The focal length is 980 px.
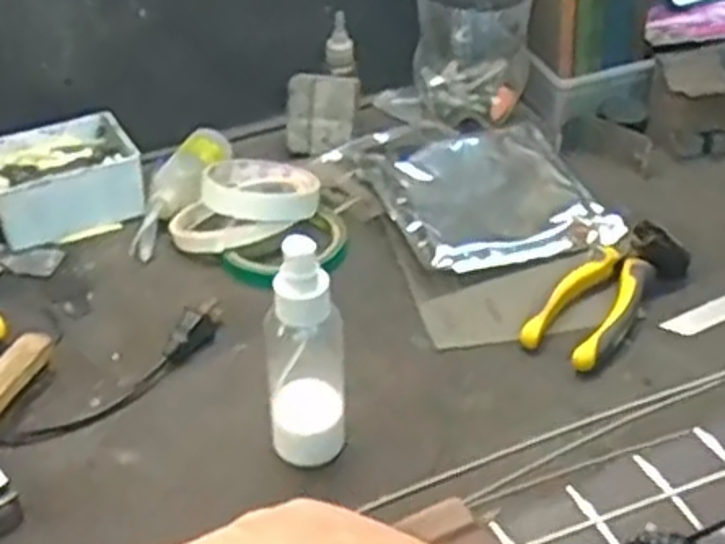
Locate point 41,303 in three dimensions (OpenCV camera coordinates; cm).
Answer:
(-20.8, 2.1, 63.5)

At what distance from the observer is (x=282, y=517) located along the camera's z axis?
0.32 m

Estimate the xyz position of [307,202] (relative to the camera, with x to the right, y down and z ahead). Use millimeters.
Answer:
(-38, -48, 674)

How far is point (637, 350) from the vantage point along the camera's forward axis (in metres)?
0.60

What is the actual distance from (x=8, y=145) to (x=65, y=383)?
210 millimetres

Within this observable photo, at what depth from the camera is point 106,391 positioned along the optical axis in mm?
579

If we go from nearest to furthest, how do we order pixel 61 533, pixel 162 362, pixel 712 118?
pixel 61 533
pixel 162 362
pixel 712 118

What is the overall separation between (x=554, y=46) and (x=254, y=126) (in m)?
0.24

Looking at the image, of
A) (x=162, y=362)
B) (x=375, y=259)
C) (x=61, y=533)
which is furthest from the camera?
(x=375, y=259)

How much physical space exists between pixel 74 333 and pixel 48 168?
0.13m

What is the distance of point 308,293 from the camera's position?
0.47m

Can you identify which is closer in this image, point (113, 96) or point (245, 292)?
point (245, 292)

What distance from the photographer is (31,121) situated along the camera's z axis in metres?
0.70

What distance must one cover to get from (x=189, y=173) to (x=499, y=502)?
1.111 ft

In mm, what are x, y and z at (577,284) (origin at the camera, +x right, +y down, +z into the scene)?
(137, 8, 622)

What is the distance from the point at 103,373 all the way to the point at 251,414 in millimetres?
101

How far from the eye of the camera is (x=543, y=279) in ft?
2.08

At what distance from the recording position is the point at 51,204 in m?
0.68

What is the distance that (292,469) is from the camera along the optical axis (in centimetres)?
52.9

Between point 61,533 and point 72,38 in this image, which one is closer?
point 61,533

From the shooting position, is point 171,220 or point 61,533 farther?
point 171,220

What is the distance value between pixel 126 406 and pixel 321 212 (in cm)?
20.9

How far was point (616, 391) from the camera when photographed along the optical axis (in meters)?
0.57
